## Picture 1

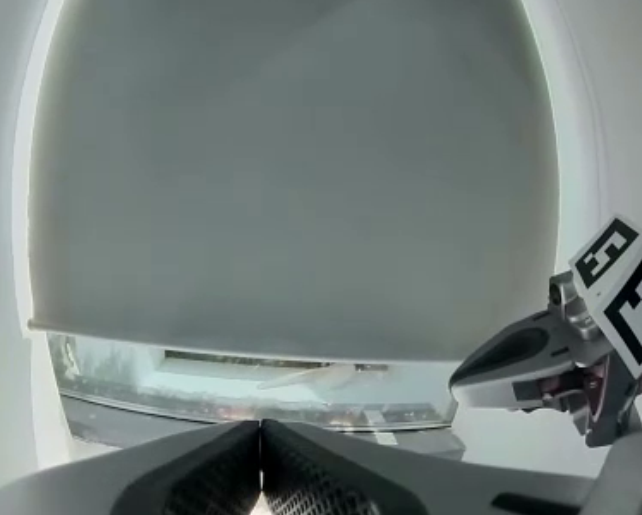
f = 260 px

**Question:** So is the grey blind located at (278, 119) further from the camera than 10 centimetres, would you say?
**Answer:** yes

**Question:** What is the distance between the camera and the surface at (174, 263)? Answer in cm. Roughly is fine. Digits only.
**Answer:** 25

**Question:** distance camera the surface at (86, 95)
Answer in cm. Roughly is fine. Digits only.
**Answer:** 23

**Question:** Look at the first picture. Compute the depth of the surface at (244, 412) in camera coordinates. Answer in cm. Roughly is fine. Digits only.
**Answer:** 47

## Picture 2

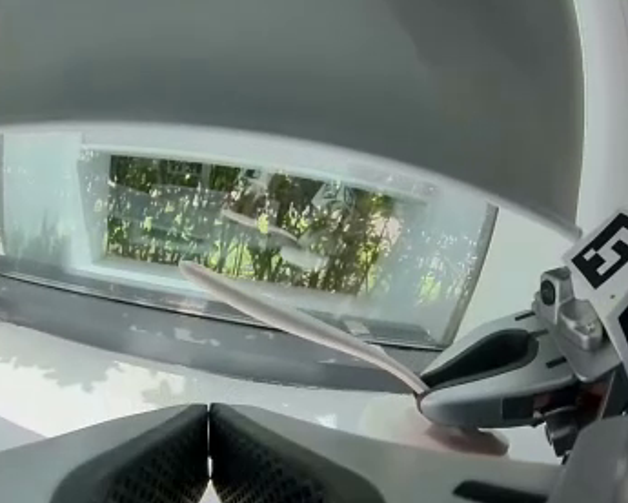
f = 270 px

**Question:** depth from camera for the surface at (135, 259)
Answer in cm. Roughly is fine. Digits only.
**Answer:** 53

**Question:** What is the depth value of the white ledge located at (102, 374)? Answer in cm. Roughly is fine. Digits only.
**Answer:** 26

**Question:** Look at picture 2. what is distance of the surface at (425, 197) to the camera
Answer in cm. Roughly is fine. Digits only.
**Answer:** 59

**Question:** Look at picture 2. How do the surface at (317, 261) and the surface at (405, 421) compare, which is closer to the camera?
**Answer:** surface at (405, 421)

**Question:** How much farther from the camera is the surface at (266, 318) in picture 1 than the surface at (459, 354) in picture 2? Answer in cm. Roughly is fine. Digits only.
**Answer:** 6

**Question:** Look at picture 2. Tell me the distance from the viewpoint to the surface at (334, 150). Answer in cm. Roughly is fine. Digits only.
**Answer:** 22

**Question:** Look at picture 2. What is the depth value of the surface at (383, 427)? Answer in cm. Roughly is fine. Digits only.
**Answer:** 34

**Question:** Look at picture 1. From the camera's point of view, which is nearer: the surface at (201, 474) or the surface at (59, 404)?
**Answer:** surface at (201, 474)

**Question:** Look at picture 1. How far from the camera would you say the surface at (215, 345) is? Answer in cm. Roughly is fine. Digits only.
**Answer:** 26

